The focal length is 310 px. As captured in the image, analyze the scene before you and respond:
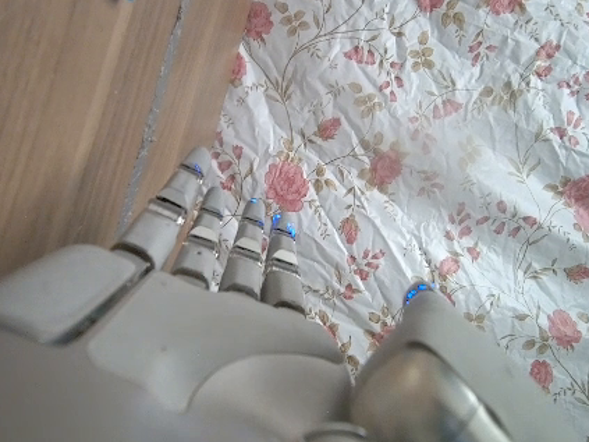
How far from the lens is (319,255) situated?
20.94 inches

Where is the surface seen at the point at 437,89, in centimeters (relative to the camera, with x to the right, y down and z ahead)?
(24.5, -20.9, 55.7)

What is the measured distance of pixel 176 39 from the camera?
0.261 metres

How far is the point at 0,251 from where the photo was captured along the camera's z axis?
131 millimetres

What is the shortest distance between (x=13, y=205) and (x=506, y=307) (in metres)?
0.672

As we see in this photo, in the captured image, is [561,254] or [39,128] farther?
[561,254]

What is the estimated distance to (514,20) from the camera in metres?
0.547

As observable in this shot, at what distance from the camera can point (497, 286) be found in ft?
1.875

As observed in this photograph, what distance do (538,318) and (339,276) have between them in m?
0.357

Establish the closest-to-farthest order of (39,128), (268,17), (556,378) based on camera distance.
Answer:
(39,128)
(268,17)
(556,378)

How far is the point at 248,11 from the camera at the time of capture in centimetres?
51.5

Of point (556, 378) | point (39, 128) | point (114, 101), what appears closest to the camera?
point (39, 128)

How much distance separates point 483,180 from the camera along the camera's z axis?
1.849ft

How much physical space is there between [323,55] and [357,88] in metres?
0.077

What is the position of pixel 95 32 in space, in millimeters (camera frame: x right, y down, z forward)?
(-106, -92, 157)

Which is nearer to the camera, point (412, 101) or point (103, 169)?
point (103, 169)

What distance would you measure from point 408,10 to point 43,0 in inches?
22.46

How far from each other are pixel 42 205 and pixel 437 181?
0.554 meters

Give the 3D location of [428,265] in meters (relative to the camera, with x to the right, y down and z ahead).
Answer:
(0.227, 0.070, 0.554)

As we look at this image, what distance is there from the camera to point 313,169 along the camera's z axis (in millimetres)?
544

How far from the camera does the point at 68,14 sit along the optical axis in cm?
13.6

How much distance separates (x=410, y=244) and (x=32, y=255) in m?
0.522

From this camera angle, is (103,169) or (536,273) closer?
(103,169)
